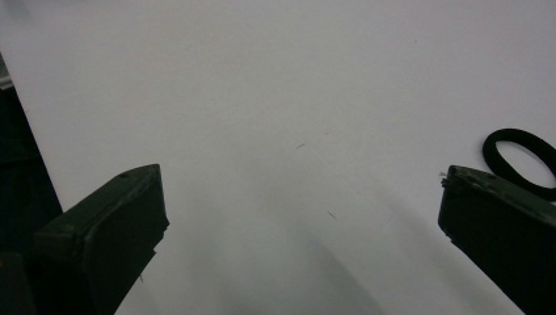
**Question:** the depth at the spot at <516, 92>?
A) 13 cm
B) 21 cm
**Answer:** B

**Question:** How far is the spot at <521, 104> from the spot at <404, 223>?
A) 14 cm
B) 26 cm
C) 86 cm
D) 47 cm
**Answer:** A

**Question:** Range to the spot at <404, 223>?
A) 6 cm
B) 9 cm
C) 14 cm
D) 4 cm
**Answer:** C

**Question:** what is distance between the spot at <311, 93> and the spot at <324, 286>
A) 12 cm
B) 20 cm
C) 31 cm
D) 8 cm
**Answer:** A

